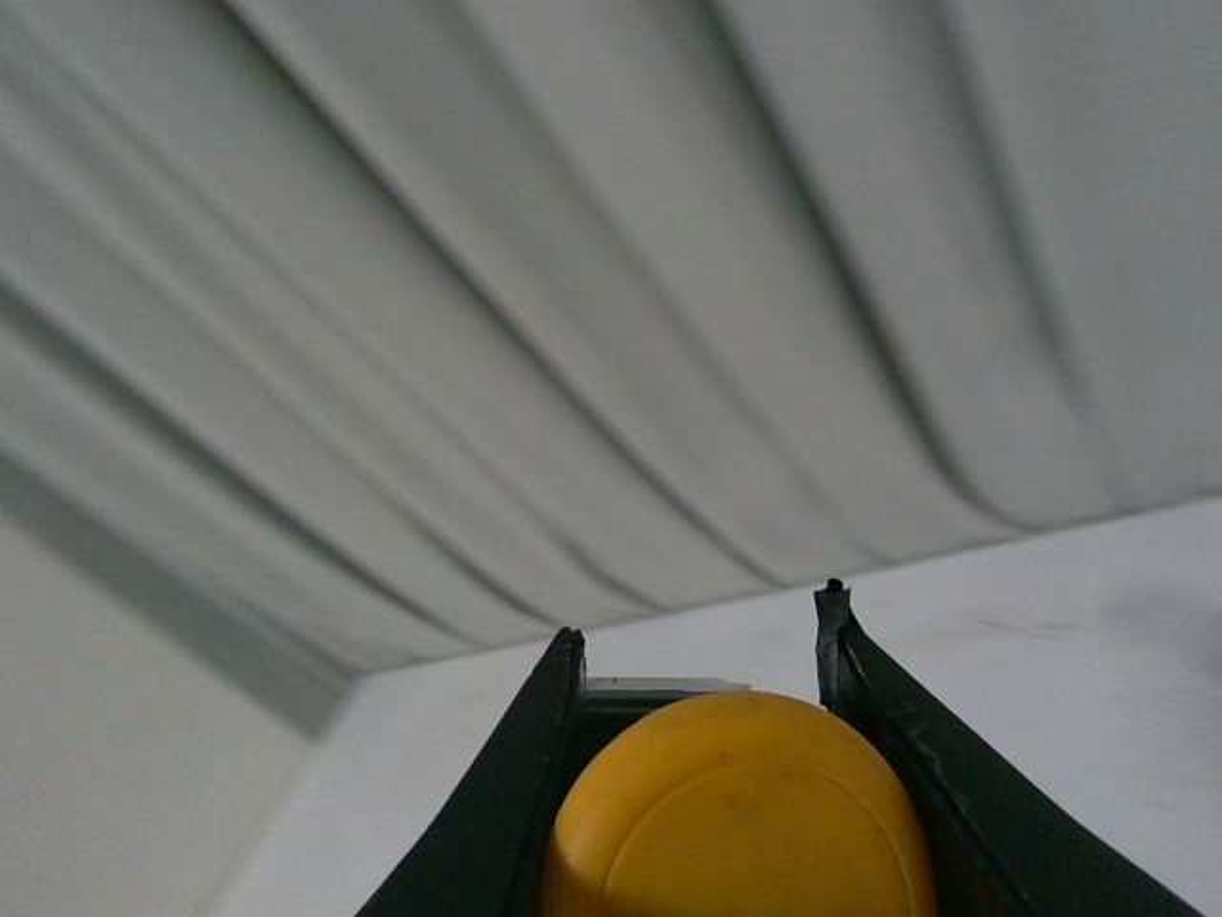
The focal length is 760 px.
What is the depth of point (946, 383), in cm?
37.2
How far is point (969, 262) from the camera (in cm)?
32.3
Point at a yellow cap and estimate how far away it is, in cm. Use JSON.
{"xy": [739, 801], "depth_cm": 6.7}
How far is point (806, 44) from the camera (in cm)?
27.6
